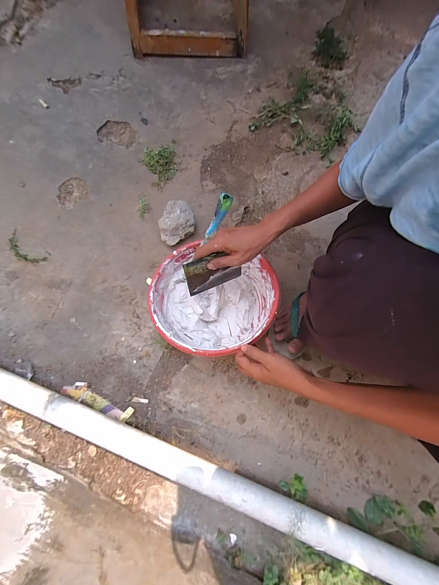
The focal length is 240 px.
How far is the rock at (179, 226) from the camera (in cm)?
60.8
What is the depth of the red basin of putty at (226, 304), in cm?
50.9
